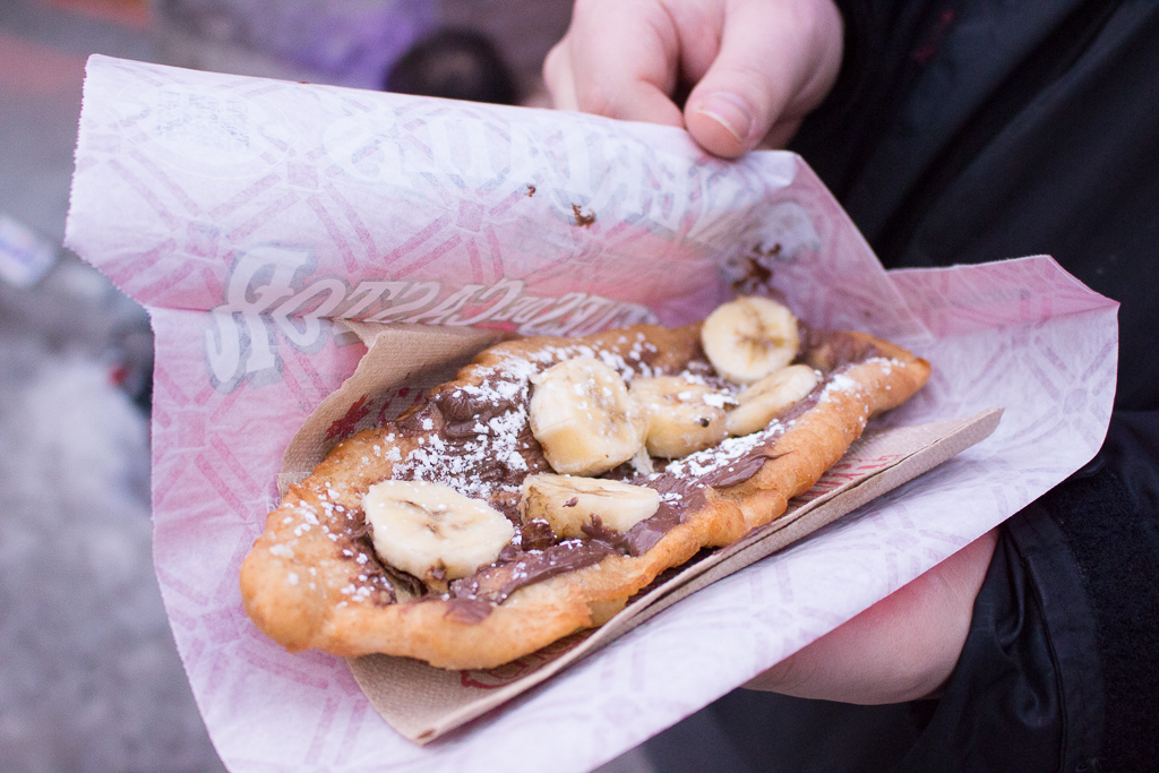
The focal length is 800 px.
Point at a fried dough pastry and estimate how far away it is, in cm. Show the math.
Pixel: (547, 535)
Opposite edges: (246, 606), (909, 354)
Size in the image = √((909 − 246)² + (606 − 354)²) = 709 px
Real size ≈ 19.5 cm
Distance = focal length × real size ÷ size in the image = 800 × 19.5 ÷ 709 = 22.0 cm
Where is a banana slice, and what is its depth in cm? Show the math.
Pixel: (434, 529)
Opposite edges: (363, 510), (505, 546)
Size in the image = √((505 − 363)² + (546 − 510)²) = 146 px
Real size ≈ 3.6 cm
Distance = focal length × real size ÷ size in the image = 800 × 3.6 ÷ 146 = 19.7 cm
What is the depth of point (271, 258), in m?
0.208
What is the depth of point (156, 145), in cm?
19.5
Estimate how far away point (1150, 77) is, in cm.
26.1
